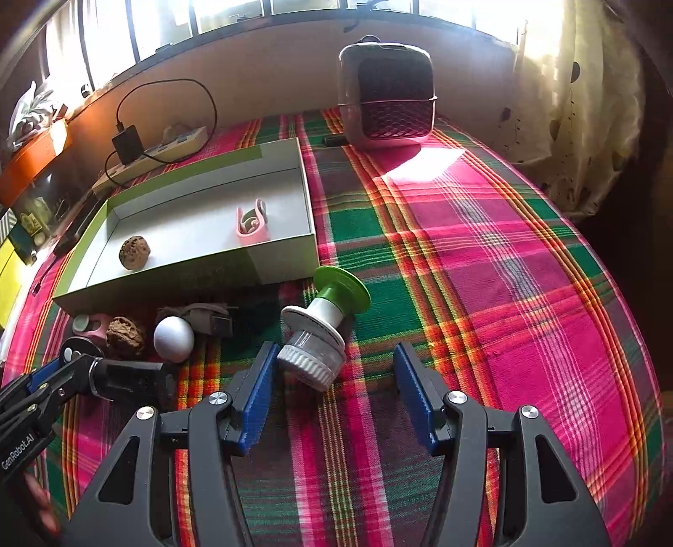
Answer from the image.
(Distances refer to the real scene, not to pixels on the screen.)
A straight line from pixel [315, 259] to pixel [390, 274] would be 1.8 inches long.
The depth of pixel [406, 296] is 5.8 inches.
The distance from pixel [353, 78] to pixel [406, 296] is 8.7 inches.
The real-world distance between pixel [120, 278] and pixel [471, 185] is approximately 12.1 inches.
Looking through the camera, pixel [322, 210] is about 8.0 inches away.
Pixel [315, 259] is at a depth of 5.8 inches.
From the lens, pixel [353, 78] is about 7.9 inches away.
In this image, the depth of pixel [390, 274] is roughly 6.2 inches.
